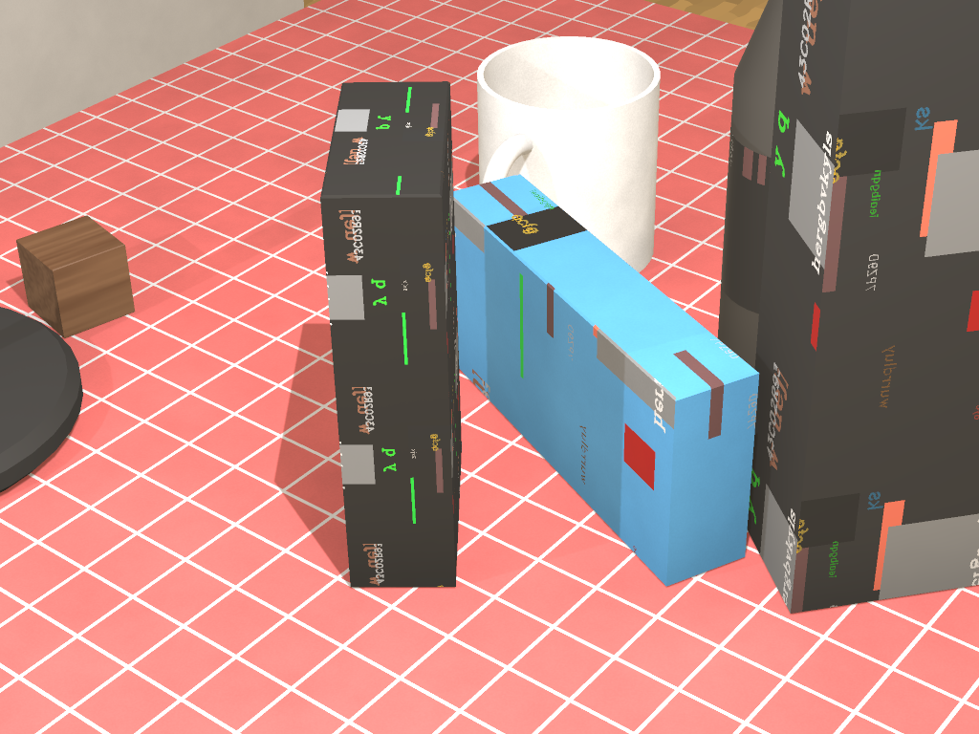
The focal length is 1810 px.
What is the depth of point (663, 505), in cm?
67.3
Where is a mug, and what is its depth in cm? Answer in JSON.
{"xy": [576, 144], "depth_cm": 83.0}
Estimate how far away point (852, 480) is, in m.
0.646
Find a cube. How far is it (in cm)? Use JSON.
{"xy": [76, 275], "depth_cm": 83.4}
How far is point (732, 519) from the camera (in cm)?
68.9
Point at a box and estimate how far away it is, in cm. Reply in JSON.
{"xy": [395, 330], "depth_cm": 62.8}
